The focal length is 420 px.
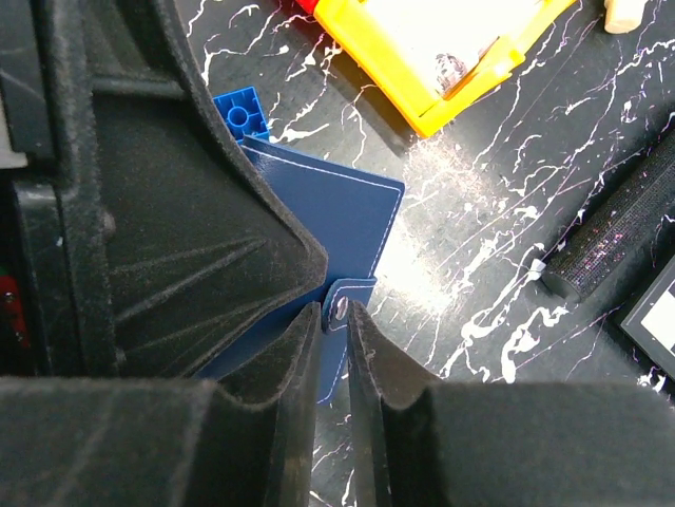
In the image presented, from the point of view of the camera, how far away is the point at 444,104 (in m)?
0.282

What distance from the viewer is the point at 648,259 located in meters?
0.361

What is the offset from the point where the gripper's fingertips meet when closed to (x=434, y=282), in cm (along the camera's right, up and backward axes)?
(7.9, 0.0, -18.4)

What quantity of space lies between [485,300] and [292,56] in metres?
0.246

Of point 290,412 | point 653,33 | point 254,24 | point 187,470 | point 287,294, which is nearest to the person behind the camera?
point 187,470

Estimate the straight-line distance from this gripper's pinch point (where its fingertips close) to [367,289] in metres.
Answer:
0.027

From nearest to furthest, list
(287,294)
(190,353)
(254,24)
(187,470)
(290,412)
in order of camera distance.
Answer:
(187,470), (290,412), (190,353), (287,294), (254,24)

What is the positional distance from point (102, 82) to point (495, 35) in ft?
1.083

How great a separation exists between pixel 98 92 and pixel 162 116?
0.015m

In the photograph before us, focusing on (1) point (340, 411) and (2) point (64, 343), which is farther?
(1) point (340, 411)

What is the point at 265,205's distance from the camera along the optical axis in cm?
10.4

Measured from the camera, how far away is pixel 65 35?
0.050 metres

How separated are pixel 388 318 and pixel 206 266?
0.808 feet

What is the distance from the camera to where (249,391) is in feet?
0.244

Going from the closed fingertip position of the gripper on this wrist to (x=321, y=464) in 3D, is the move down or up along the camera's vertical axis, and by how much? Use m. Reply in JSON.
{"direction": "down", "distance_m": 0.142}

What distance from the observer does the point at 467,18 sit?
31.1cm

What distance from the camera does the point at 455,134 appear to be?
0.334 m

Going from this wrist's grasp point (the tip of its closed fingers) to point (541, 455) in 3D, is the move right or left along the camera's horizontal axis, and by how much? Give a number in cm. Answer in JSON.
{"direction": "right", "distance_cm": 1.7}

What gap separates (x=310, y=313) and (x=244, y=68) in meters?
0.246

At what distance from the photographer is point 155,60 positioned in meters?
0.066

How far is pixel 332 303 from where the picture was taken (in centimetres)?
15.4

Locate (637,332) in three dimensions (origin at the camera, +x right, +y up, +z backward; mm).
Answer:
(247, -61, -336)

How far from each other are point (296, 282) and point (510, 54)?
22.2 centimetres

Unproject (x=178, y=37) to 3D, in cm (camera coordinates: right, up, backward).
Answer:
(-2.4, 3.3, -6.2)

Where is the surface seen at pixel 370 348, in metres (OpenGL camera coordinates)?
(0.008, -0.022, -0.101)

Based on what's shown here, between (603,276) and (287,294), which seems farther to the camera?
(603,276)

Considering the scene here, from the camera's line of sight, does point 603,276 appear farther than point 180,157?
Yes
